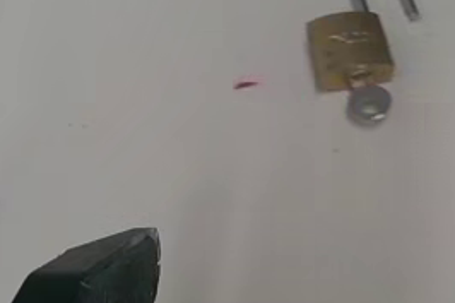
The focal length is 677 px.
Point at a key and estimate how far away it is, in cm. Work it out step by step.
Location: (366, 105)
Edge pixels: (348, 105), (390, 105)
Span in pixels = 390 − 348 = 42 px
True span ≈ 1.3 cm
Distance from the camera = focal length × true span / span in pixels = 677 × 1.3 / 42 = 21.0 cm
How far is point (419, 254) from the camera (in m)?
0.176
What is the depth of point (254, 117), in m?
0.203
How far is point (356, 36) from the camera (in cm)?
20.8
